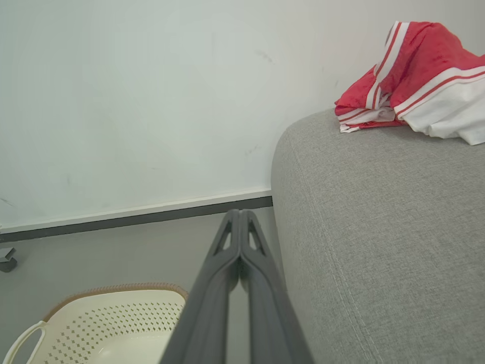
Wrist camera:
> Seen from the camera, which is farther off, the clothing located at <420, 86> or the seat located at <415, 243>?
the clothing
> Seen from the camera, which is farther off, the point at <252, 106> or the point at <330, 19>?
the point at <252, 106>
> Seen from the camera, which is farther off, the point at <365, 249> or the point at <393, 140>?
the point at <393, 140>
